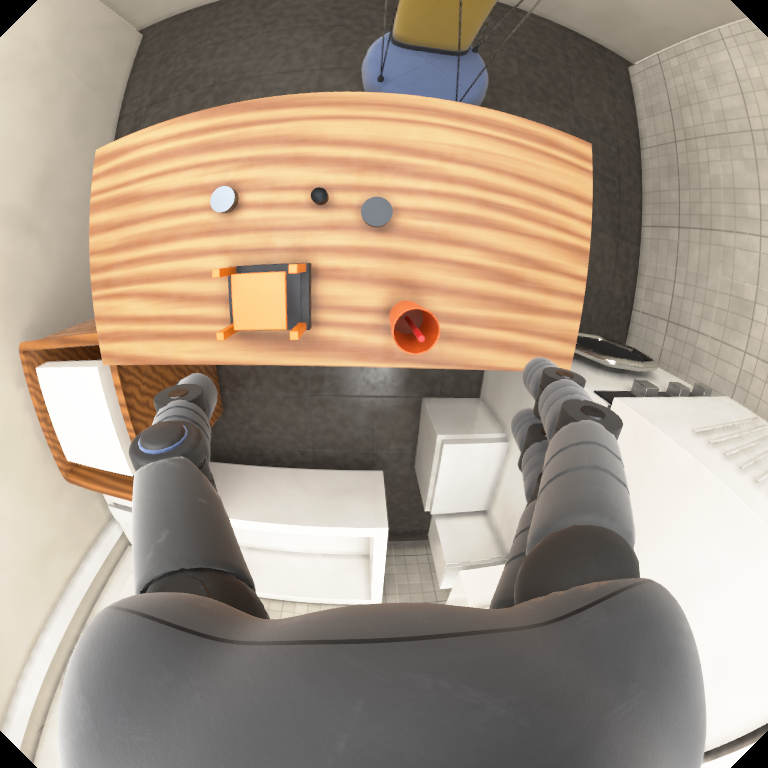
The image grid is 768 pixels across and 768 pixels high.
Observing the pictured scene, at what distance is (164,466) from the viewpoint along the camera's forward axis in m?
0.069

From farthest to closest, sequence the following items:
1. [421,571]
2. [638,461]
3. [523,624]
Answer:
[421,571], [638,461], [523,624]

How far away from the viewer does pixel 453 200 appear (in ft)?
1.763

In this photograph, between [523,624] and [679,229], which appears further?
[679,229]

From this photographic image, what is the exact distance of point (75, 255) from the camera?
2.939 ft

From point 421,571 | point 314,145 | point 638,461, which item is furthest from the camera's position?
point 421,571

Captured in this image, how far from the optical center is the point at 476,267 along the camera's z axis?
1.945ft

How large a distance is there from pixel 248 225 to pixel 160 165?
296mm

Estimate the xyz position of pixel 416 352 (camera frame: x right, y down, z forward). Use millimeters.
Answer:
(55, -53, 524)

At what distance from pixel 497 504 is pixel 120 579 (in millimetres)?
2071

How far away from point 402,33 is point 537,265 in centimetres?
112.7

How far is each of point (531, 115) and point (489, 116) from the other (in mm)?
1082

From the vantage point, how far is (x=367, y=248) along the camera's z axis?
0.569 meters

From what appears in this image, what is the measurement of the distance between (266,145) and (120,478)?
4.273ft

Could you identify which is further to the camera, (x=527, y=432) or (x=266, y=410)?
(x=266, y=410)

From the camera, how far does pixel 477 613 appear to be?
0.101 feet

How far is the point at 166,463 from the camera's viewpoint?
0.232ft

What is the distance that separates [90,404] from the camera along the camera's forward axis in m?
0.722

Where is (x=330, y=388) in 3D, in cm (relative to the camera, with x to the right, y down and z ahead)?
(-26.3, 2.2, 151.9)

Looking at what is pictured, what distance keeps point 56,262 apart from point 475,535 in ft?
7.680

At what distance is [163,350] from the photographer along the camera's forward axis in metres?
0.614

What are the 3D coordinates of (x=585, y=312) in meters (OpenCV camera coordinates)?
(1.106, -0.392, 1.434)

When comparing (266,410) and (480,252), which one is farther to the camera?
(266,410)
